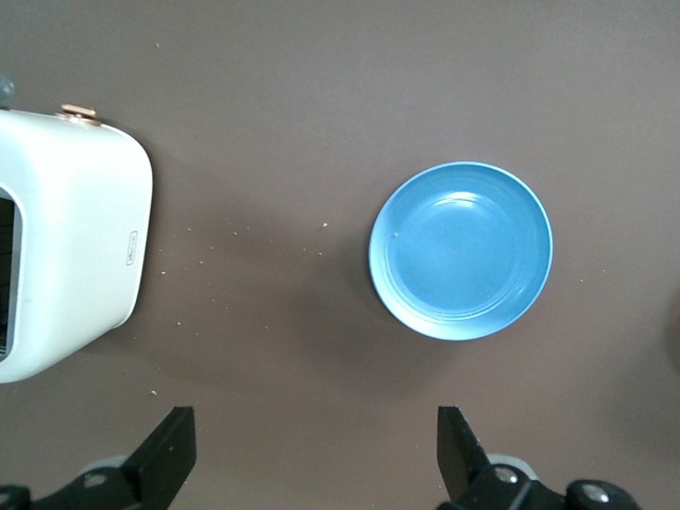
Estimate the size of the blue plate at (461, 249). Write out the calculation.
True size ≈ 19.6 cm
Edges: (369, 250), (551, 250)
Size in pixels = 551 - 369 = 182 px
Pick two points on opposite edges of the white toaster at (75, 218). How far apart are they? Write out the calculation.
True size ≈ 23.6 cm
Edges: (75, 106), (75, 350)
Size in pixels = 350 - 106 = 244 px
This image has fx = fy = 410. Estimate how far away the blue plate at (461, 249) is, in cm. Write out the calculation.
Depth = focal length * true size / size in pixels = 410 * 19.6 / 182 = 44.2 cm
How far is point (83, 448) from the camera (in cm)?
53.5
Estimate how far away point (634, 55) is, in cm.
42.2
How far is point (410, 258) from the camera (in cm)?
46.6
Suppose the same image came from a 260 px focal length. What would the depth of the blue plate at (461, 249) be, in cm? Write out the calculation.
Depth = focal length * true size / size in pixels = 260 * 19.6 / 182 = 28.0 cm
